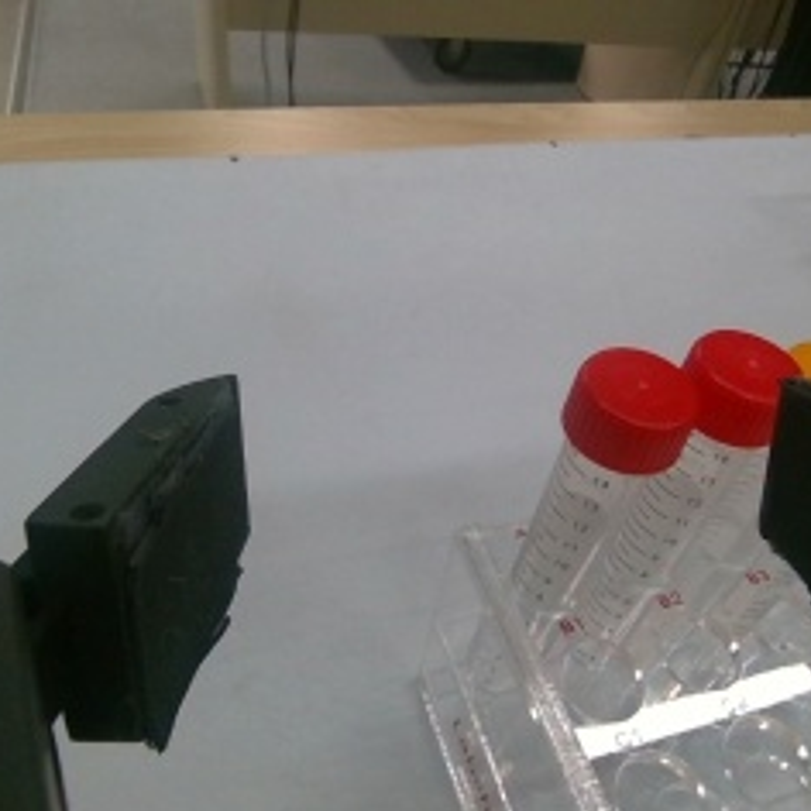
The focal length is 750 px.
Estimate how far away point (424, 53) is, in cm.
240.4
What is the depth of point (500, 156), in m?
0.453
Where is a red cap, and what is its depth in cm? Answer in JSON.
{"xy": [630, 414], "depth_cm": 11.8}
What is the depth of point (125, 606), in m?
0.067
